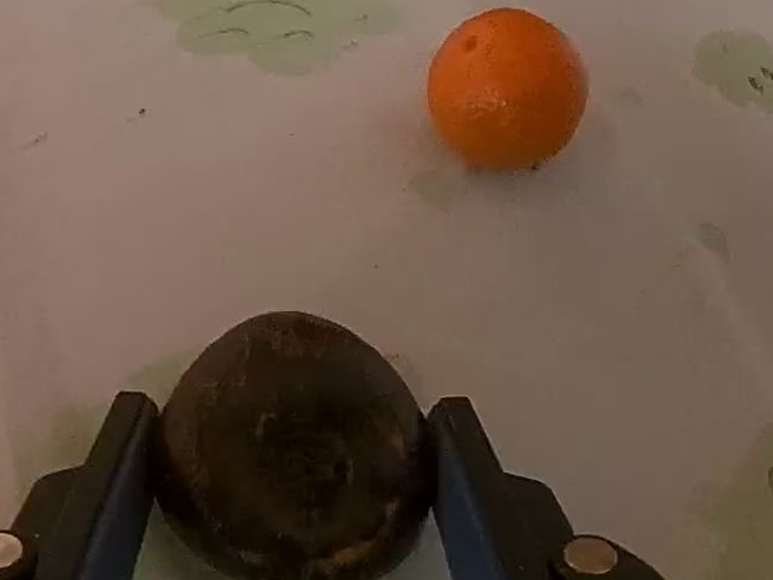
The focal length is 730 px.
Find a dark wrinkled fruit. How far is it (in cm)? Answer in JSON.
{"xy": [291, 468], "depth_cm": 10.2}
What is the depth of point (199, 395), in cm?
11.0
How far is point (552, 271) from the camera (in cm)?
16.5
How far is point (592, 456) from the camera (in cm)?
13.7
